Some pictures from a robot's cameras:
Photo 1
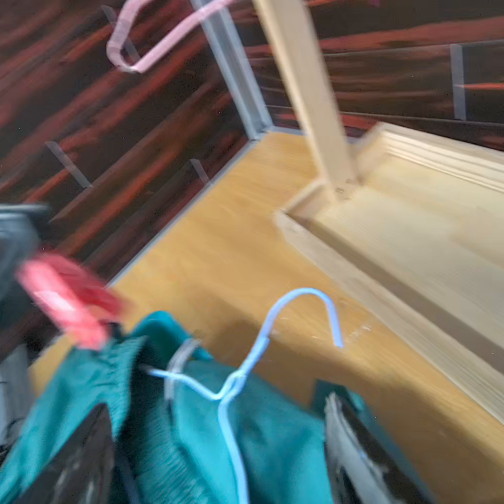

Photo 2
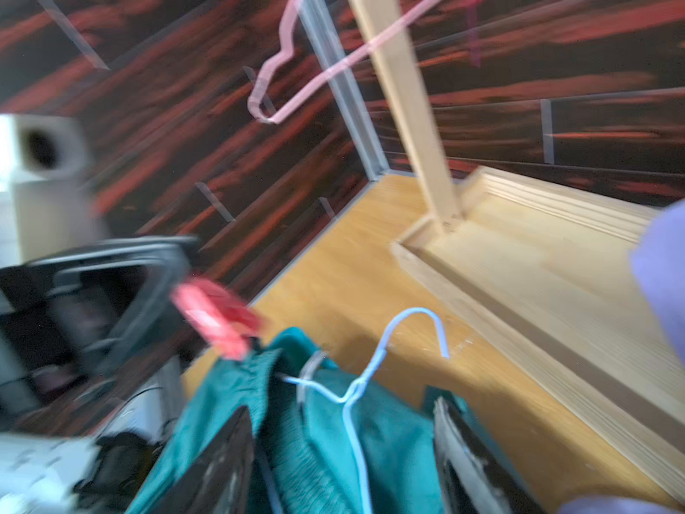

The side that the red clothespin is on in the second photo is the left.
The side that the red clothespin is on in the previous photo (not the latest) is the left.
